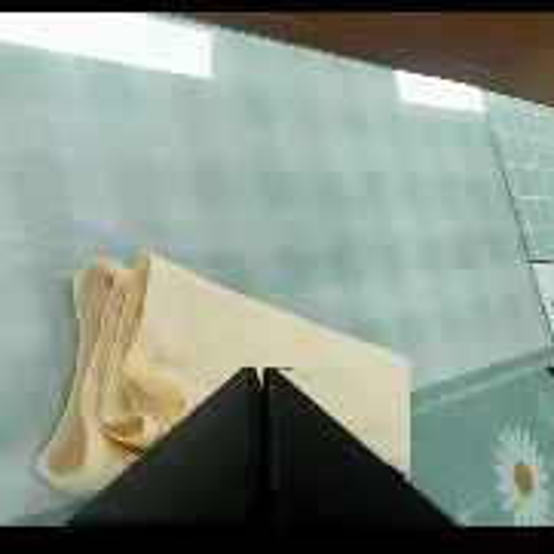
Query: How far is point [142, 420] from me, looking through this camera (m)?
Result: 0.497 m
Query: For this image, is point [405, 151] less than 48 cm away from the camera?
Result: no
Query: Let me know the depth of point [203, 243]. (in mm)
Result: 595 mm
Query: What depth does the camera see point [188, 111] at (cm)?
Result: 62.1 cm
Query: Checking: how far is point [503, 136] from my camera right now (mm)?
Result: 1061 mm
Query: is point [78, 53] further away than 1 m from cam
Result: no
